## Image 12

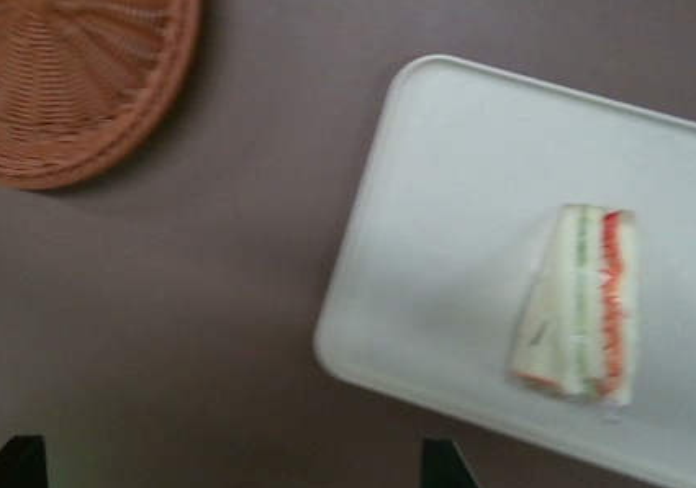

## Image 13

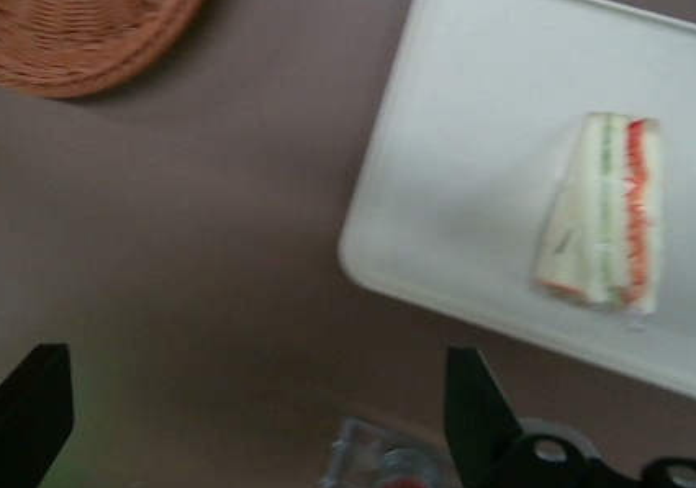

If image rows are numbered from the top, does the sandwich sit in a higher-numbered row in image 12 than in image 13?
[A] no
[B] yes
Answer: B
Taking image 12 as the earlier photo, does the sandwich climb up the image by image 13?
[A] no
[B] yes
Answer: B
